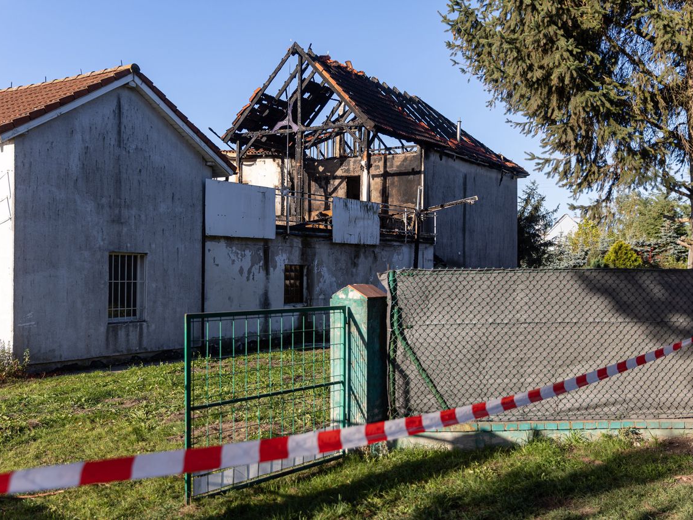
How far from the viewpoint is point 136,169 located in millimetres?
13360

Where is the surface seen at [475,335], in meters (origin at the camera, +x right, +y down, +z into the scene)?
(1.20, 0.70, 5.98)

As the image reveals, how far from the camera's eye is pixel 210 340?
14553mm

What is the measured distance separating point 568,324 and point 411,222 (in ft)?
53.9

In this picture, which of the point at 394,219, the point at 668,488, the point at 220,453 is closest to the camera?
the point at 220,453

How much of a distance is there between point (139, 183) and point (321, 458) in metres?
9.61

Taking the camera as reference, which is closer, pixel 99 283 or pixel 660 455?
pixel 660 455

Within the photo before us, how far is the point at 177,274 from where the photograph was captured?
46.5ft

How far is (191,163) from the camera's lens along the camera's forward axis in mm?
14681

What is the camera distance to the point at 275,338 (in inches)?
633

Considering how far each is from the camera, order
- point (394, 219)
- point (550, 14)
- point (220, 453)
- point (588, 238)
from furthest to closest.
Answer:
point (588, 238) > point (394, 219) > point (550, 14) > point (220, 453)

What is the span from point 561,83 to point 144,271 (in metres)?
9.09

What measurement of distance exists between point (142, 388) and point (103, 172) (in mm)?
5189

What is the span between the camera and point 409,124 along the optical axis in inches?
931

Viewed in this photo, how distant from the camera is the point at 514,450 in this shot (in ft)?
18.8

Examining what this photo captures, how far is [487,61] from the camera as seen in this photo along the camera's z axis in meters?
12.1

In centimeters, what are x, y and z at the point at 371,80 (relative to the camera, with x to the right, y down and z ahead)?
(102, -736, 2616)

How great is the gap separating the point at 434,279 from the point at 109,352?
8.99 metres

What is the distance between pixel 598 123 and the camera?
11684 millimetres

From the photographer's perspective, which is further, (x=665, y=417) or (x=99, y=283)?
(x=99, y=283)

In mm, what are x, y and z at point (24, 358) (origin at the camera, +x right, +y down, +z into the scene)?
(-5771, 1756, 11268)

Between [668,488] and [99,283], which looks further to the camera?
[99,283]

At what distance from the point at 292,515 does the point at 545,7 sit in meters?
9.64
